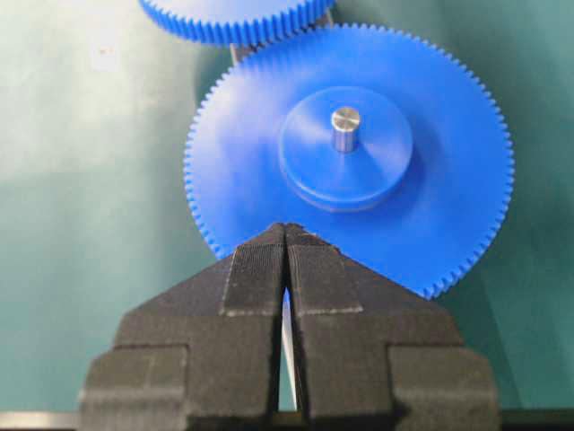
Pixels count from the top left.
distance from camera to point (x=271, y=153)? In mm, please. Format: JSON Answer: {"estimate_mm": 259}
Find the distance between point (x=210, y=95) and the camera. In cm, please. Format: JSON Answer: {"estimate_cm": 27.3}
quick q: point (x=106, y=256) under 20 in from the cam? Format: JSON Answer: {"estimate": true}
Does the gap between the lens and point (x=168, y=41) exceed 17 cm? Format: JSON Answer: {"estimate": true}
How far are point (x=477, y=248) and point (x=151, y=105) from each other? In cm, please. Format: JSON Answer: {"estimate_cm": 19.9}
